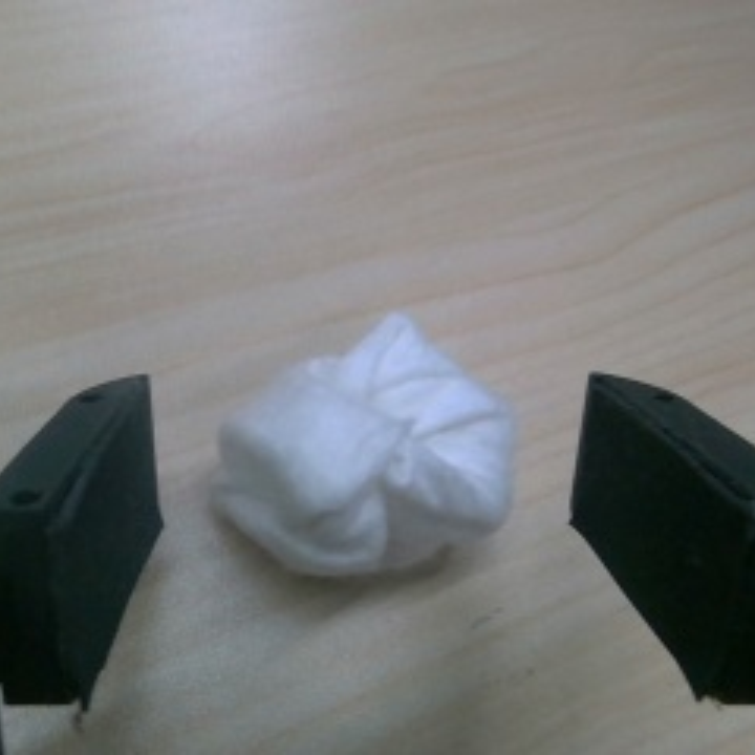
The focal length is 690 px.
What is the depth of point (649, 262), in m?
0.169
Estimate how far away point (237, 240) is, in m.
0.150
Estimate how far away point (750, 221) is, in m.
0.183
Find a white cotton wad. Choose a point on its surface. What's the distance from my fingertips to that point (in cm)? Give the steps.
Where the fingertips would meet: at (357, 423), depth: about 11.4 cm
White cotton wad: at (369, 445), depth: about 9.5 cm
Forward = object depth - fingertip depth = 9.5 - 11.4 = -1.9 cm
Right of the fingertips: about 0.0 cm
Down from the fingertips: about 0.2 cm
Total distance = sqrt(forward^2 + right^2 + down^2) = sqrt((-1.9)^2 + 0.0^2 + 0.2^2) = 1.9 cm
